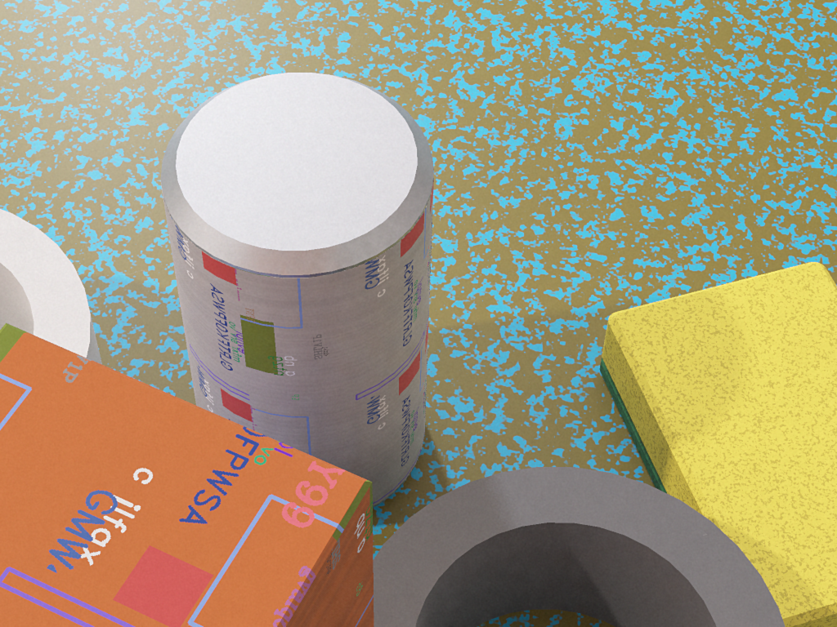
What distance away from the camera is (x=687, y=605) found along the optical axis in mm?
423

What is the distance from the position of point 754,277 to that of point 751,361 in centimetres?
3.2

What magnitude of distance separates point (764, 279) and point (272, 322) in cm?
17.3

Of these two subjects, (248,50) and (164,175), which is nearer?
(164,175)

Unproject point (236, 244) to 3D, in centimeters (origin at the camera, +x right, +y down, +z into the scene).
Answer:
(-4.2, -1.6, 38.5)

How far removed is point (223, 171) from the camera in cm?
39.8

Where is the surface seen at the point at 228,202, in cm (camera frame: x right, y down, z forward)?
(-4.5, -2.6, 39.2)

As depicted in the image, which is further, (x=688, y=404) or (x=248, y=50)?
(x=248, y=50)

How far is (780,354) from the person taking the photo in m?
0.484

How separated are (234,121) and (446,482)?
0.137 m

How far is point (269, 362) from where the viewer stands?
0.413 meters

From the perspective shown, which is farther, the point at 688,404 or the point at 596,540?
the point at 688,404

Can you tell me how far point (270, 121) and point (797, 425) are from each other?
0.174 m

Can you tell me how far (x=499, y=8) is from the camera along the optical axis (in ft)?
2.007

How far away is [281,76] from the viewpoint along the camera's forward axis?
417mm

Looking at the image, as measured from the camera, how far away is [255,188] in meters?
0.395

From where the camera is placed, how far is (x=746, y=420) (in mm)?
470
